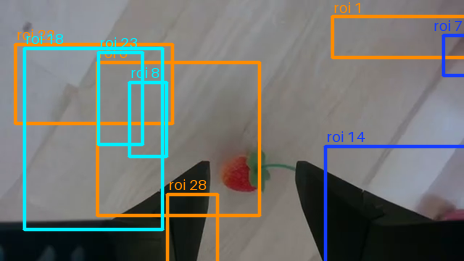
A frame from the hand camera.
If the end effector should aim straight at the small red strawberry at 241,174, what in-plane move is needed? 0.2 inches left, 0.6 inches down
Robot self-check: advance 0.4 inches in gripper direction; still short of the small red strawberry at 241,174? yes
